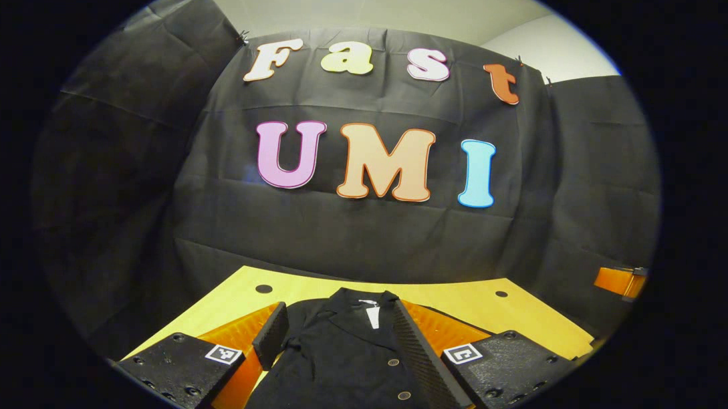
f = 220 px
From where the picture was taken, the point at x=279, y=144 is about 73.7cm away.
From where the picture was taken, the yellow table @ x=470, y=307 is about 54.1cm away.
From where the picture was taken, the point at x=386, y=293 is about 52.7cm away.
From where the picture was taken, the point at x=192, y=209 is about 69.2cm away.
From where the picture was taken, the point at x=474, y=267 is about 72.4cm away.
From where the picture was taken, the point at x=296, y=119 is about 72.6cm away.
